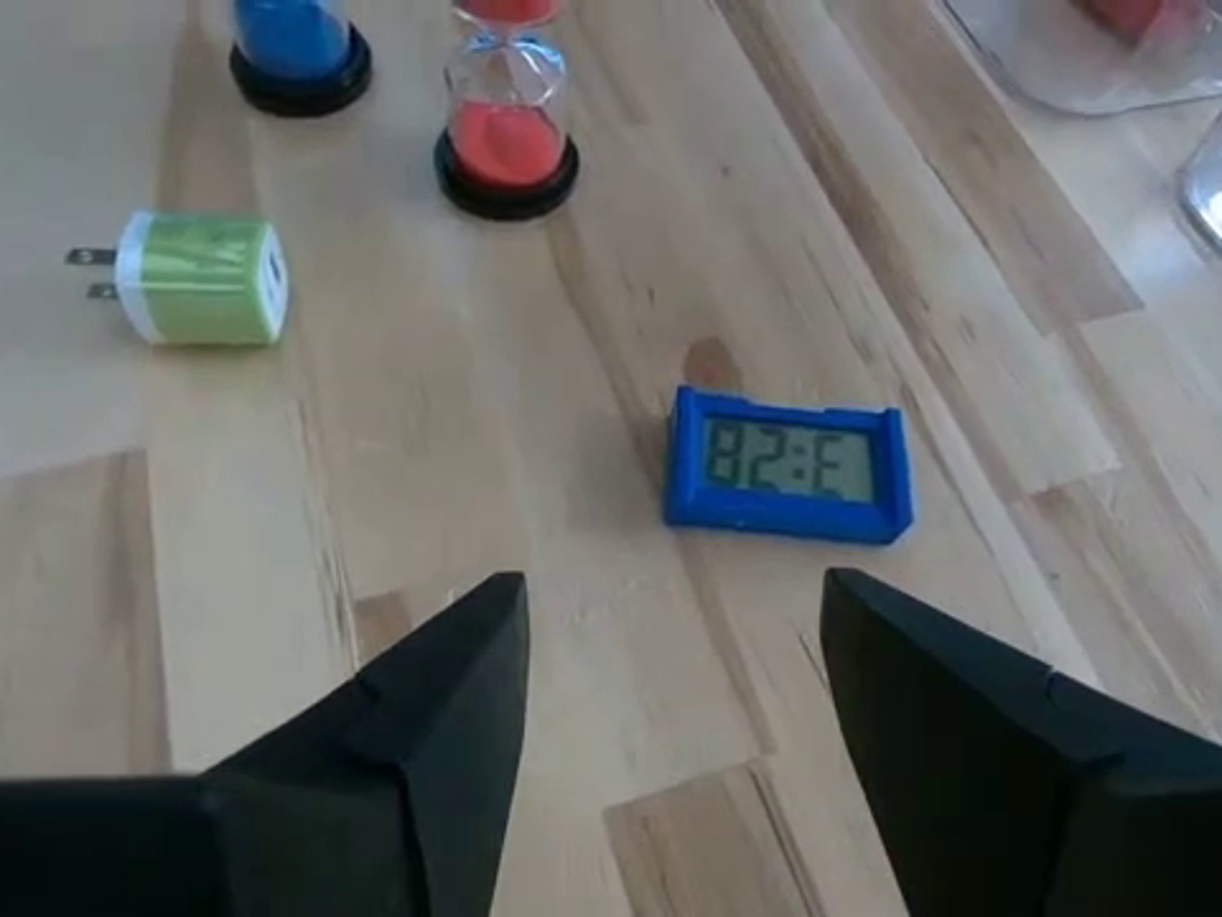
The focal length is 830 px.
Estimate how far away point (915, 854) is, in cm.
8.2
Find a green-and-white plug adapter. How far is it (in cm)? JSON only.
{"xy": [187, 281], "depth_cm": 20.8}
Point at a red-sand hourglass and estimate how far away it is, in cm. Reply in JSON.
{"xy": [502, 108], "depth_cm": 24.0}
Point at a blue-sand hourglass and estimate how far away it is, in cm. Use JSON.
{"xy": [299, 52], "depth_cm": 26.2}
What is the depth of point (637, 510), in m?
0.220
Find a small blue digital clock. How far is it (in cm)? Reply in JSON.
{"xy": [785, 469], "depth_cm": 21.6}
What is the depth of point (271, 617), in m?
0.198
